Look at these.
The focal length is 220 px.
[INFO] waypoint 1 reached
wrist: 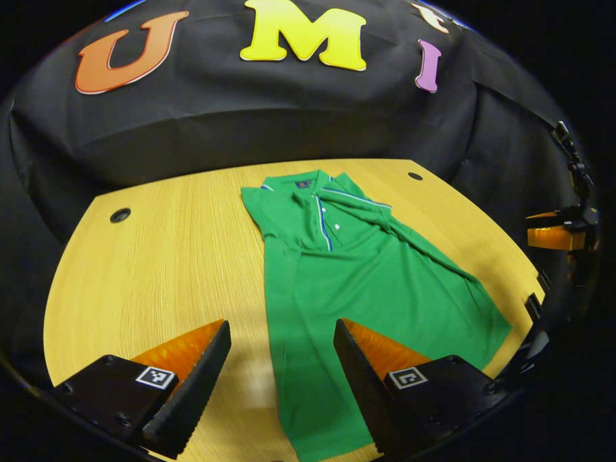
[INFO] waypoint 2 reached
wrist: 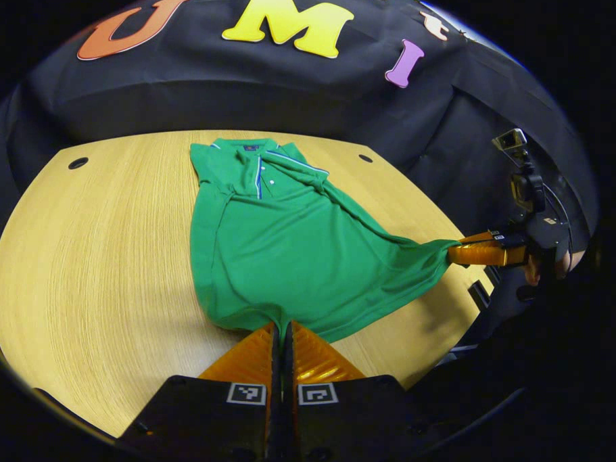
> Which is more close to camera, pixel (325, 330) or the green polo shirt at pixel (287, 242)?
pixel (325, 330)
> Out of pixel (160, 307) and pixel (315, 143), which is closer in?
pixel (160, 307)
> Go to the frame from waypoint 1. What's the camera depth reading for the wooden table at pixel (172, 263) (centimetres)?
about 26.3 cm
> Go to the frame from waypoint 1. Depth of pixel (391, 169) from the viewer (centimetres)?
about 62.6 cm
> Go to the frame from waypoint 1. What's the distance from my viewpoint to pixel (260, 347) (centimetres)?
about 19.5 cm
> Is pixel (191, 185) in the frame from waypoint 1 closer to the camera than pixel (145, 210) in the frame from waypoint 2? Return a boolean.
false
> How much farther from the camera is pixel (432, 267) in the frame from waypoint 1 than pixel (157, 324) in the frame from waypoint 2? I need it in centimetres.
15.8 cm
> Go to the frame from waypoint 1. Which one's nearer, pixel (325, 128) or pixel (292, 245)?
pixel (292, 245)
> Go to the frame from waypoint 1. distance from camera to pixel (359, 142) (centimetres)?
about 62.0 cm
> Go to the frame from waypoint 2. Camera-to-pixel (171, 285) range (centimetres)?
about 18.6 cm
